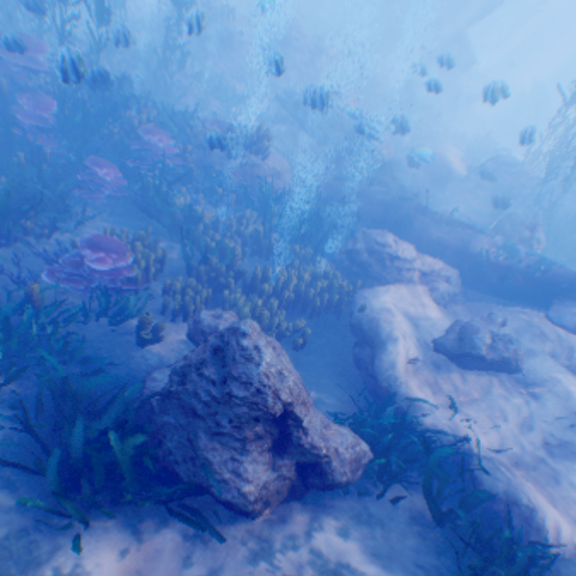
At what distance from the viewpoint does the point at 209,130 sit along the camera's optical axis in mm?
15979

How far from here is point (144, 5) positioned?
1189 inches

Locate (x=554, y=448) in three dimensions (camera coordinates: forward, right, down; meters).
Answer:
(9.25, 4.67, 2.84)

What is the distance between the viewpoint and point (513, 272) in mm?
13087

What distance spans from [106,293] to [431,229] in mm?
8694

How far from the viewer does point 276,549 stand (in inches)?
232

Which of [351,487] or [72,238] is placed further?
[72,238]

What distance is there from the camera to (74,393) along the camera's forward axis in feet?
23.0

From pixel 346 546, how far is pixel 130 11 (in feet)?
86.8

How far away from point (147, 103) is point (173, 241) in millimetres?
5220

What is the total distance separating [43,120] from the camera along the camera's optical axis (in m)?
13.4

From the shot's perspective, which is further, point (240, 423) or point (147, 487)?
point (147, 487)

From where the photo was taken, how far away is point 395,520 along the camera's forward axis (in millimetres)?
6818

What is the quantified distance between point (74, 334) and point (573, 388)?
30.1 feet

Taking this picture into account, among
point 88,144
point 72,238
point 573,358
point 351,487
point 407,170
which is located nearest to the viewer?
point 351,487

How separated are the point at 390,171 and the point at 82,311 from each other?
47.0ft

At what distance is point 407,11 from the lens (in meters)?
38.6

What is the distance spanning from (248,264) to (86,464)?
7189 millimetres

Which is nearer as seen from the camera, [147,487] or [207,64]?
[147,487]

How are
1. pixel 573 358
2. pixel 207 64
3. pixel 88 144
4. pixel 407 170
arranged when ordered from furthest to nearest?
pixel 207 64 > pixel 407 170 > pixel 88 144 > pixel 573 358

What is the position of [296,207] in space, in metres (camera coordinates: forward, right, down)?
(15.61, 0.23, -2.05)

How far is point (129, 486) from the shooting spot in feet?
19.4

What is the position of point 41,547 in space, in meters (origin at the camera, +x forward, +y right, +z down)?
(5.39, -2.62, 2.76)
